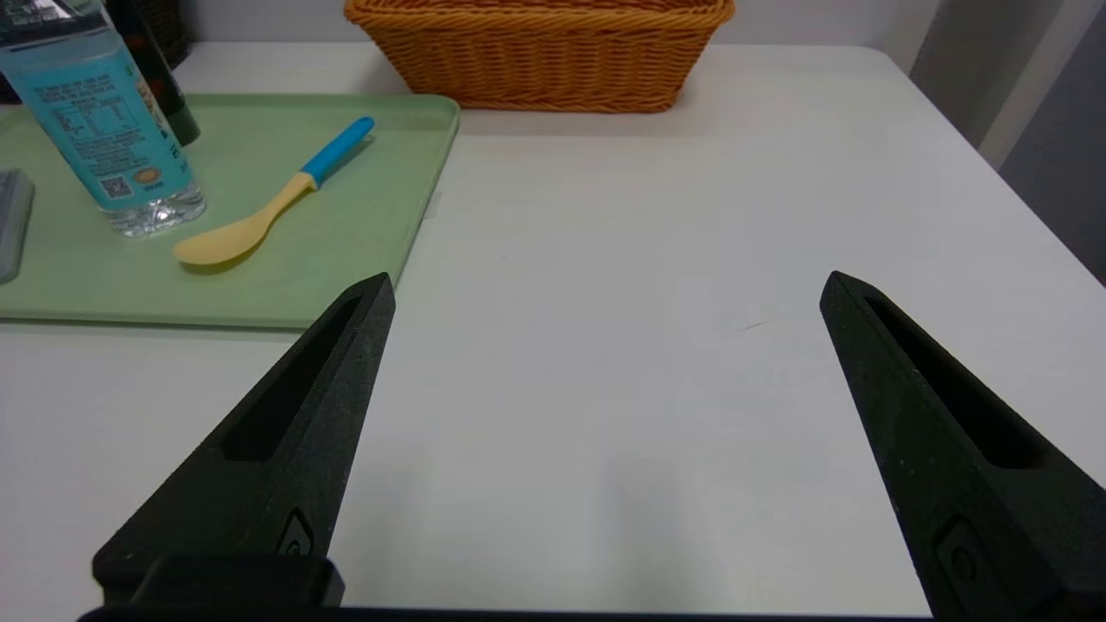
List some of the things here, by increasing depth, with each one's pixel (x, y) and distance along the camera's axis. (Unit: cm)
1. clear plastic bottle: [67, 62]; 28.7 cm
2. green tray: [365, 218]; 36.6 cm
3. yellow spoon blue handle: [317, 168]; 38.7 cm
4. dark bottle: [150, 63]; 39.7 cm
5. brown wicker basket: [571, 55]; 42.4 cm

